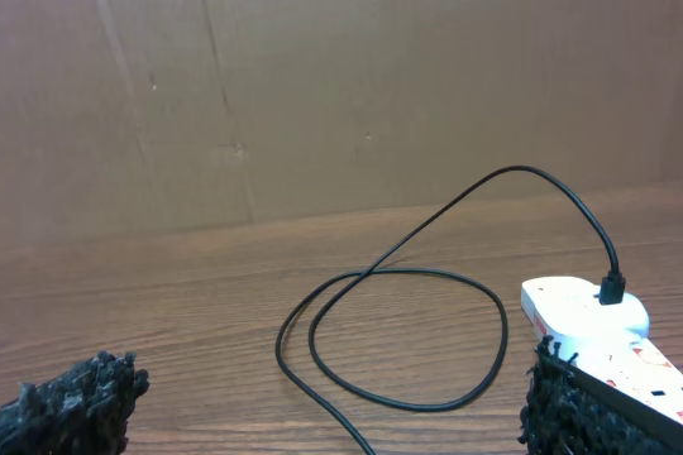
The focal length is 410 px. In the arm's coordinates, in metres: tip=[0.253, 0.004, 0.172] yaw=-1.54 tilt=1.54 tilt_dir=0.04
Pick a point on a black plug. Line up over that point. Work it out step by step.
Black plug: at (612, 285)
Where the gripper would land: below the image
Offset right in the image ≈ 0.176 m
Offset up in the image ≈ 0.166 m
Image right, in the arm's axes = (cos(yaw), sin(yaw)) = (cos(-1.54), sin(-1.54)) = (0.031, -1.000)
Image up, in the arm's axes = (-sin(yaw), cos(yaw)) = (1.000, 0.031)
Move = offset right × image right + offset up × image up = 0.176 × (0.031, -1.000) + 0.166 × (1.000, 0.031) = (0.171, -0.171) m
New position = tip + move = (0.253, 0.004) + (0.171, -0.171) = (0.424, -0.167) m
Distance to move = √(0.171² + (-0.171)²) = 0.242 m
Lined up already (within 0.02 m)? 0.242 ≥ 0.02, so no
